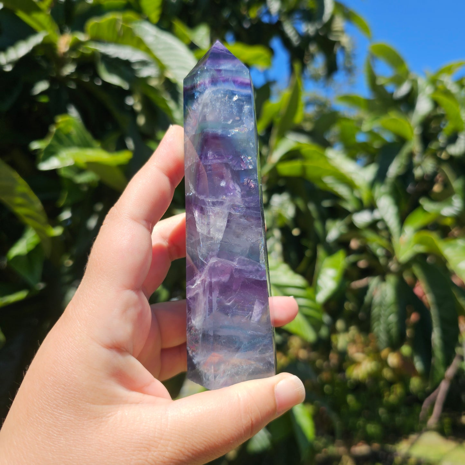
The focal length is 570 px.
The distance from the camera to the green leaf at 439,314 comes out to 37.3 inches.
